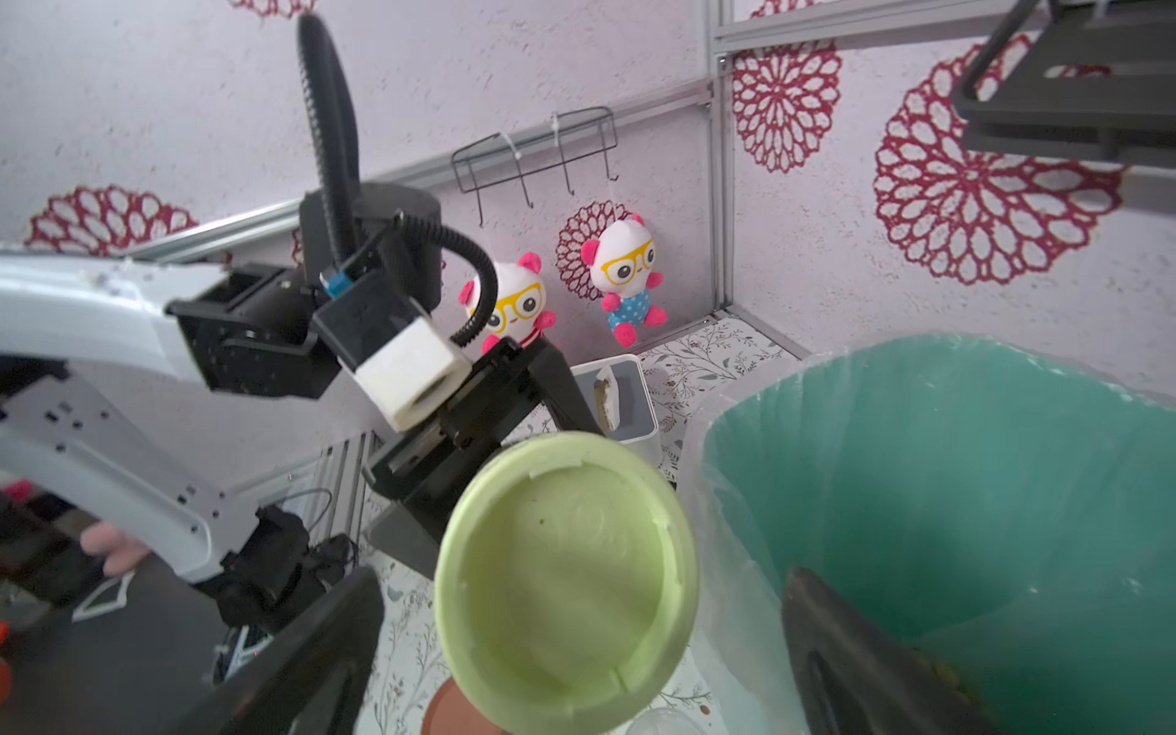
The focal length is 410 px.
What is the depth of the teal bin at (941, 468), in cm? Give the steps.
Real size ≈ 21.9 cm
Edges: (927, 335), (927, 655)
Size in pixels = 655 - 335 = 320 px
Depth = focal length · real size / size in pixels = 410 · 21.9 / 320 = 28.1 cm
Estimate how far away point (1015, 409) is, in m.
0.240
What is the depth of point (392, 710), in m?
0.402
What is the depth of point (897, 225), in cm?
48.9
